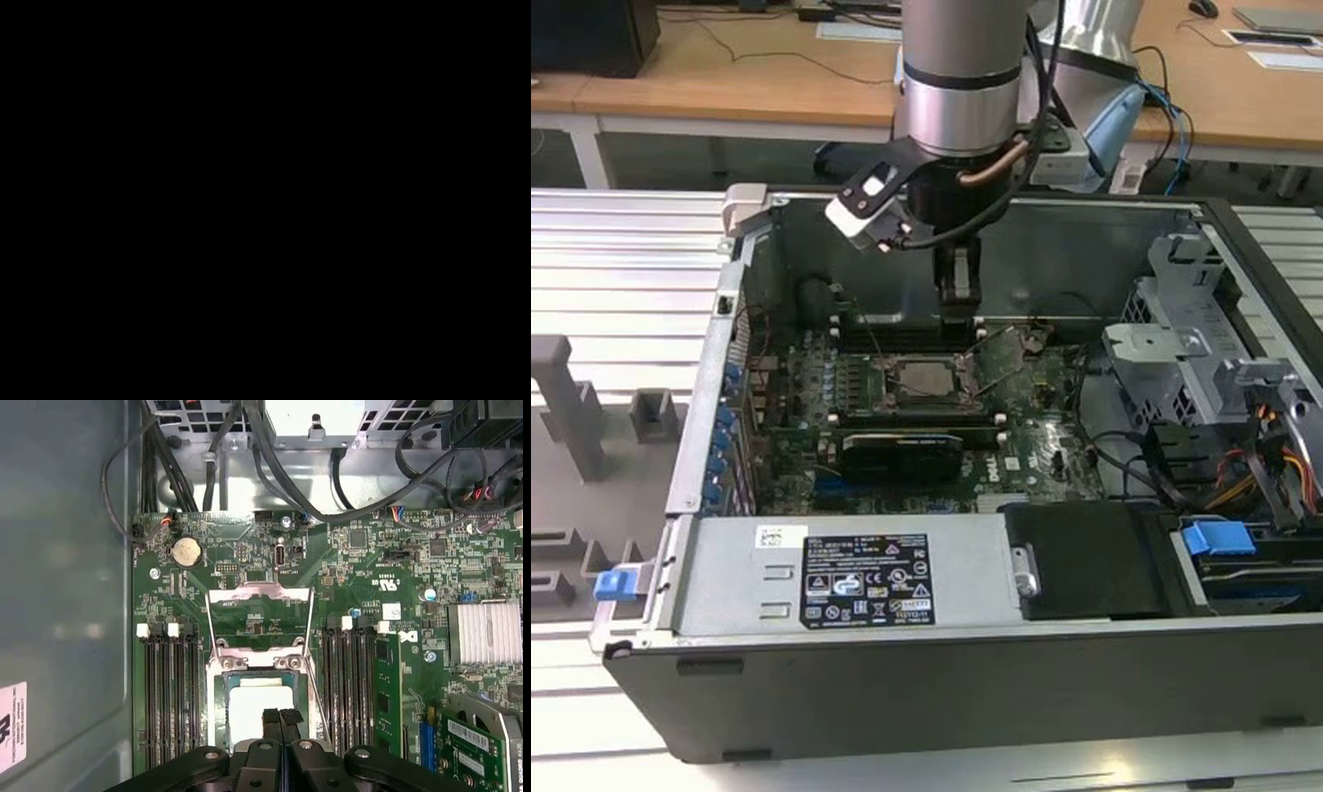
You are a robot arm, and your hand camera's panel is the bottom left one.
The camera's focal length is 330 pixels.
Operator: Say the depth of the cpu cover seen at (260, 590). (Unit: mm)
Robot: 231 mm.
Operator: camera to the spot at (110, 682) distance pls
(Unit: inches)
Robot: Estimated at 7.9 in.
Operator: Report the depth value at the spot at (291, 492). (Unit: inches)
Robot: 7.5 in.
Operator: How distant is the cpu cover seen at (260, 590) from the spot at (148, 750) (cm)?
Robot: My estimate is 13.6 cm.
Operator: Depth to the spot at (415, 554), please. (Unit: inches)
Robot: I'd estimate 9.1 in.
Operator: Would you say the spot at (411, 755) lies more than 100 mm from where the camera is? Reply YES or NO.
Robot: YES.
